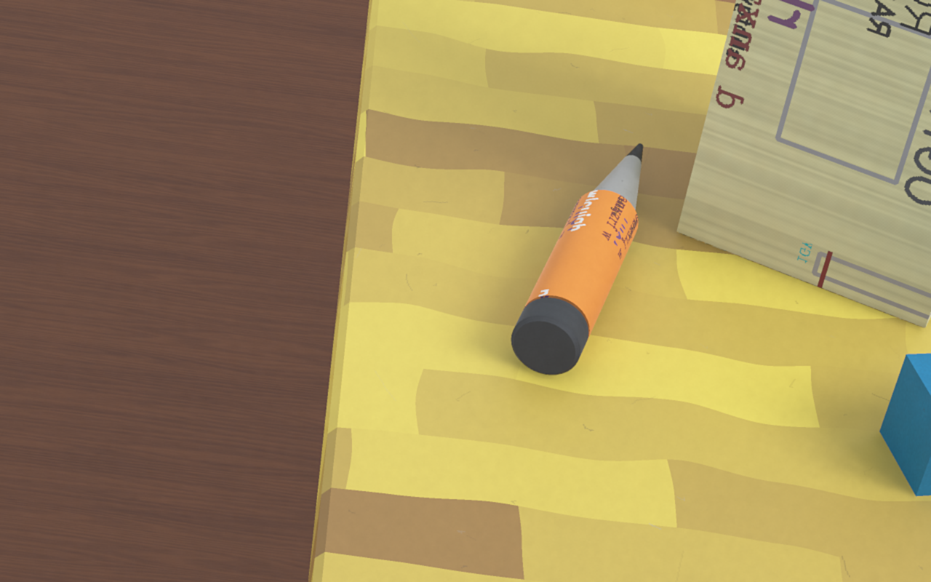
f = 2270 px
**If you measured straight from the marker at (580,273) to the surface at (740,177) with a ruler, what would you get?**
61 mm.

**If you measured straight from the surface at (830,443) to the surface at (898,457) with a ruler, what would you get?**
17 mm.

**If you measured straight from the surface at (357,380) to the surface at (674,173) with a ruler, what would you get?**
137 mm.

